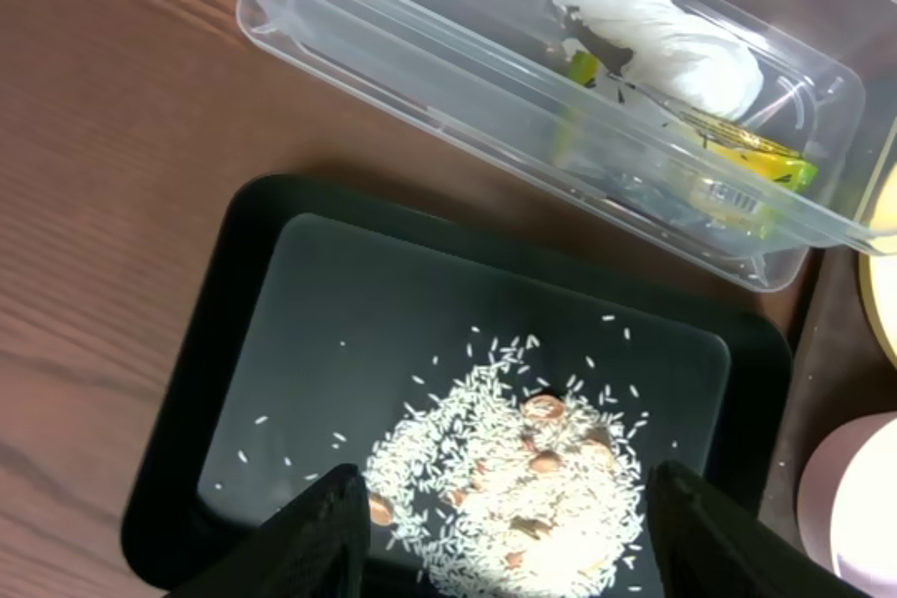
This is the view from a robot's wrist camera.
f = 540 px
> How far must you still advance to be level with the black tray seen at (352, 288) in cm?
approx. 18.2cm
> Find the left/right offset of the black tray relative to the tips of the gripper. Use cm.
7.7cm to the left
